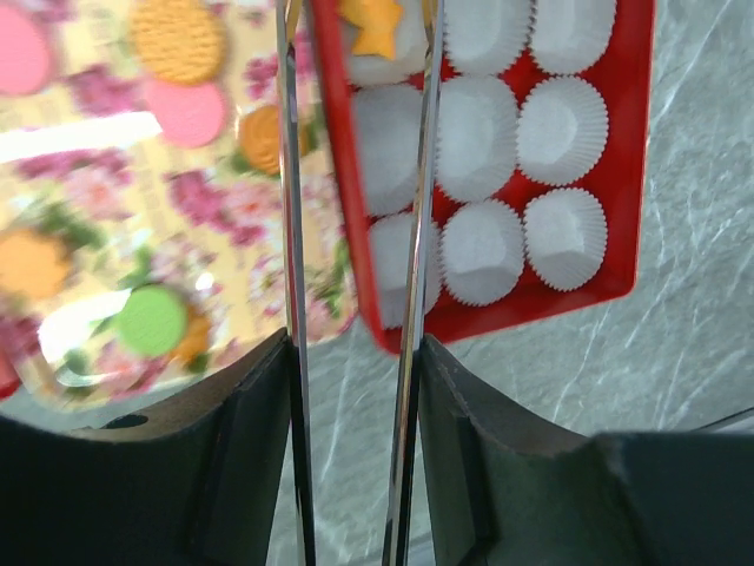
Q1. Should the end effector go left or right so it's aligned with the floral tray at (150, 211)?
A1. Left.

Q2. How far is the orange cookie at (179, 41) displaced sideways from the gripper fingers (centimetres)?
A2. Left by 10.4 centimetres.

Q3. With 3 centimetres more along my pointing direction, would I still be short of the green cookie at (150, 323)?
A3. Yes.

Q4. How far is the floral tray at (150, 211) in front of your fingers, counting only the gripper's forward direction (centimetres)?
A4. 13.4 centimetres.

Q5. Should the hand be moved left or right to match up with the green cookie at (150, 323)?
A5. Left.

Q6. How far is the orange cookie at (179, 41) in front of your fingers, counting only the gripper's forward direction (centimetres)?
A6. 17.9 centimetres.

